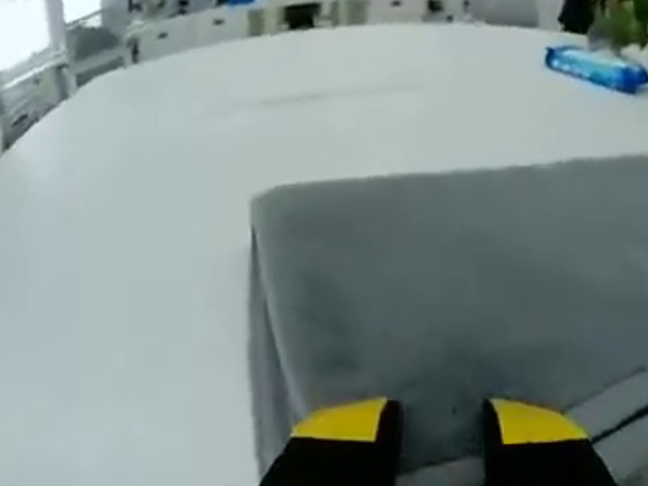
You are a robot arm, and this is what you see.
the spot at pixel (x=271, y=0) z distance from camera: 102.9 in.
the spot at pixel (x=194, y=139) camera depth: 14.0 in.
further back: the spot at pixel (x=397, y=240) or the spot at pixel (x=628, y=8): The spot at pixel (x=628, y=8).
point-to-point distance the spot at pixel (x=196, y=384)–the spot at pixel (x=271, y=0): 124.4 in.
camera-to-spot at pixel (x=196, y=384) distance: 5.8 in.
